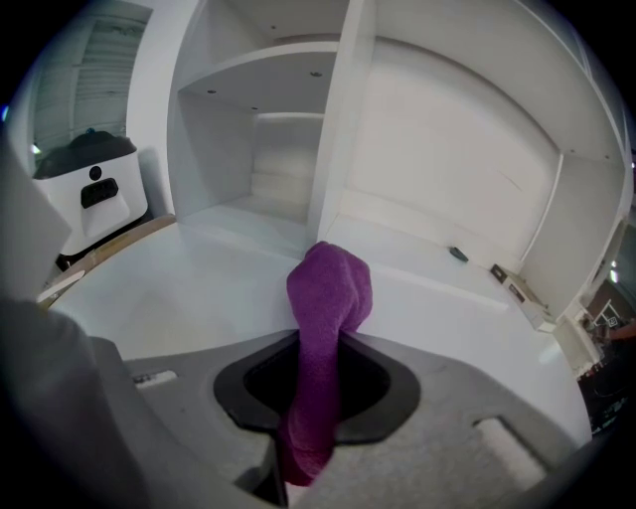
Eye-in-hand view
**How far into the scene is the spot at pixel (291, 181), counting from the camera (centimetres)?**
Looks like 36.6 cm.

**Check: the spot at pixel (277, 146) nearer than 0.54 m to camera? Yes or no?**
Yes.

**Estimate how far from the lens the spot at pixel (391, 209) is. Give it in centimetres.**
The camera is 33.8 cm from the spot at pixel (391, 209).

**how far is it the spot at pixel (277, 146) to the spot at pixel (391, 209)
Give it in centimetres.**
Straight line: 32.7 cm.

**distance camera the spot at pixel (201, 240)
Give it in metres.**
The camera is 0.198 m from the spot at pixel (201, 240).

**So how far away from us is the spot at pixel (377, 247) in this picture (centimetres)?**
The camera is 25.0 cm from the spot at pixel (377, 247).

